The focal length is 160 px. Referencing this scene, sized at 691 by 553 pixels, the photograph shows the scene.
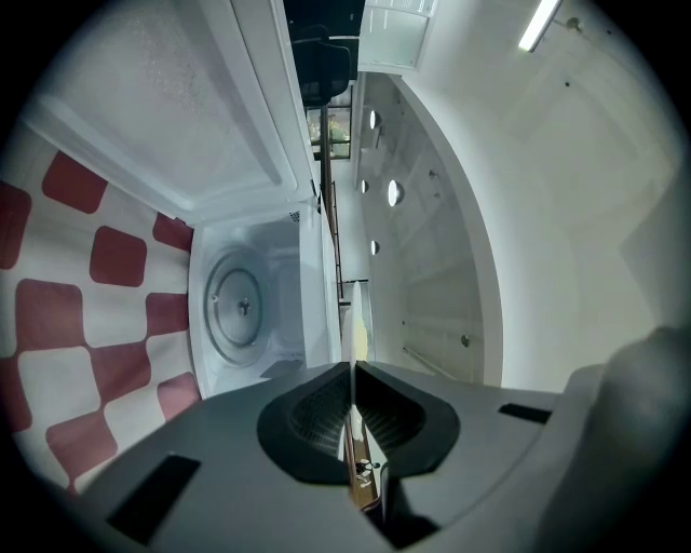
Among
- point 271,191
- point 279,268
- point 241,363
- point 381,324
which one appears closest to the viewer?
point 271,191

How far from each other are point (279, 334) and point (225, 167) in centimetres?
43.3

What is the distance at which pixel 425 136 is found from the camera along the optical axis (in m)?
2.800

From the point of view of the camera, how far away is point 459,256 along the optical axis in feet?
9.438

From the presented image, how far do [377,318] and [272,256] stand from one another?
226.91 inches

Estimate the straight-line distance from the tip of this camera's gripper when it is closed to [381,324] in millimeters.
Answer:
6057

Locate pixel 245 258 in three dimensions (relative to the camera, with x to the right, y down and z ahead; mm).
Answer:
(-238, -52, 342)

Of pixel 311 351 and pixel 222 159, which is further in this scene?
pixel 311 351

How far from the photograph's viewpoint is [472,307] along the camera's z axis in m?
2.607

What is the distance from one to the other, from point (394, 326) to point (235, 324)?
6.147 meters

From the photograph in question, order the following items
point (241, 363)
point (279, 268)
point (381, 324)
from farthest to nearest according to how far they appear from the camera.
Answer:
point (381, 324)
point (279, 268)
point (241, 363)

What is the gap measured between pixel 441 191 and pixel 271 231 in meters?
3.870

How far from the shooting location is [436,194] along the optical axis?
3.160 metres

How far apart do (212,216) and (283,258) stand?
26.1 centimetres

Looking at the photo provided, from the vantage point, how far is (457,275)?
9.906 ft

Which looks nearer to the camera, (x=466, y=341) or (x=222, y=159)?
(x=222, y=159)

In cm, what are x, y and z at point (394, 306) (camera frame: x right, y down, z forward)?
(173.9, 94.4, 588.8)

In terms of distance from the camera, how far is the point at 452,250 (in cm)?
305.8

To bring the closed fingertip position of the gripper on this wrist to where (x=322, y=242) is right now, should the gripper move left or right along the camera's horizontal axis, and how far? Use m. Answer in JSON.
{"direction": "left", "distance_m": 0.043}

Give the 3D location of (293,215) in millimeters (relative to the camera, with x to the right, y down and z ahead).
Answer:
(-84, -101, 234)

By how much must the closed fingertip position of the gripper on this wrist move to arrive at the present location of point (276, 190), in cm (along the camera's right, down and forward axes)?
(-9.9, -16.9, 7.4)

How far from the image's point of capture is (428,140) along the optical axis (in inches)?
109.61

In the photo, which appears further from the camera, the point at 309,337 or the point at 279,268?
the point at 279,268

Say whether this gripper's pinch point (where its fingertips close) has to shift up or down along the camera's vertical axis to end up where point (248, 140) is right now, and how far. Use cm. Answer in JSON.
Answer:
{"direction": "up", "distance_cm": 18.3}

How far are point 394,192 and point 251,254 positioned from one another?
3.180 metres

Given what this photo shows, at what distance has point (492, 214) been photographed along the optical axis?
104.9 centimetres

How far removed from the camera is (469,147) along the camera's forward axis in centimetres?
119.7
